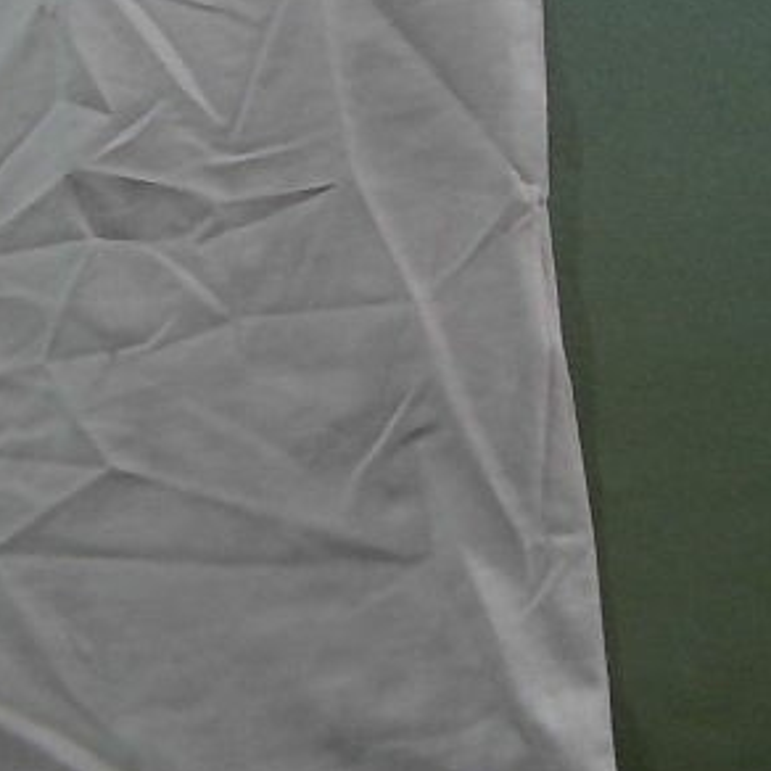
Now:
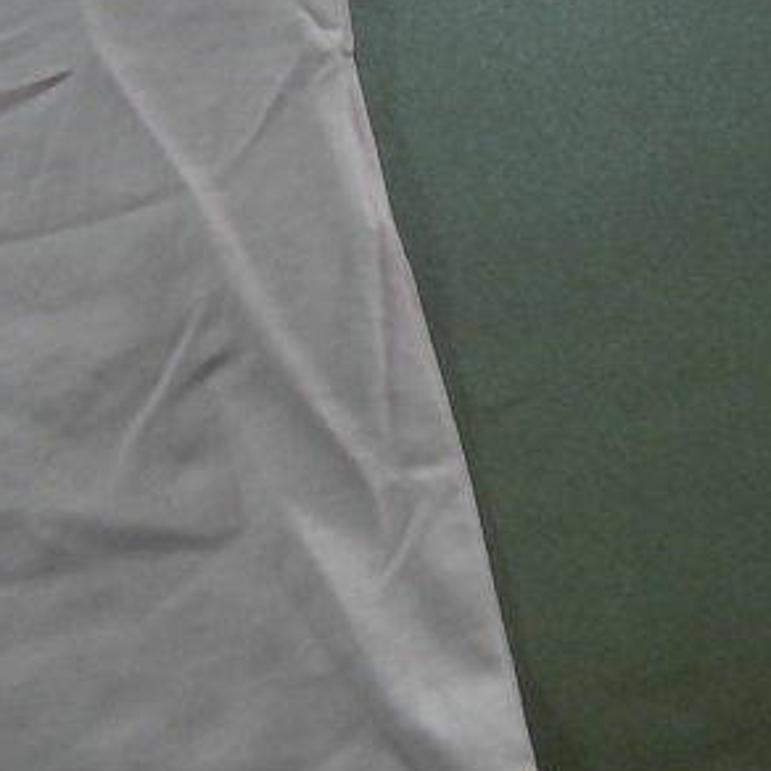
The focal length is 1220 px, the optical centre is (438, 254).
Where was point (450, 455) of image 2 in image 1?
[582, 528]
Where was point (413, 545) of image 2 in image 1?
[548, 590]
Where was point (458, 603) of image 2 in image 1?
[575, 635]
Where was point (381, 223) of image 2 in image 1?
[553, 347]
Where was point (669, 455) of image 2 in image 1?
[743, 553]
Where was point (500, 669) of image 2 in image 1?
[599, 685]
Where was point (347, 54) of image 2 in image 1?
[542, 204]
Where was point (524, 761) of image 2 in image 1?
[606, 754]
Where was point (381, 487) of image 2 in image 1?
[530, 546]
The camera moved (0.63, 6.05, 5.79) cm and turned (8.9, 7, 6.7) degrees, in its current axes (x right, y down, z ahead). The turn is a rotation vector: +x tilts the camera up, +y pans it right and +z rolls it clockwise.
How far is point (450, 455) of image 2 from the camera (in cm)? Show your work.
Match in image 1: (582, 528)
Lens distortion: small
Corrected for the turn = (582, 528) rotated by (-8.9, -7, -6.7) degrees = (479, 721)
Shift in y = 721 - 455 = 266 px
Pixels from centre = 721 - 254 = 467 px
Depth = (focal length · move down - pixels from centre · move ahead) / shift = (1220 · 6.05 - 467 · 5.79) / 266 = (7381 - 2703.93) / 266 = 4677.07 / 266 = 17.6 cm
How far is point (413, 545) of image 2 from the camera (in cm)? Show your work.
Match in image 1: (548, 590)
Lens distortion: small
Corrected for the turn = (548, 590) rotated by (-8.9, -7, -6.7) degrees = (453, 795)
Shift in y = 795 - 545 = 250 px
Pixels from centre = 795 - 254 = 541 px
Depth = (focal length · move down - pixels from centre · move ahead) / shift = (1220 · 6.05 - 541 · 5.79) / 250 = (7381 - 3132.39) / 250 = 4248.61 / 250 = 17.0 cm
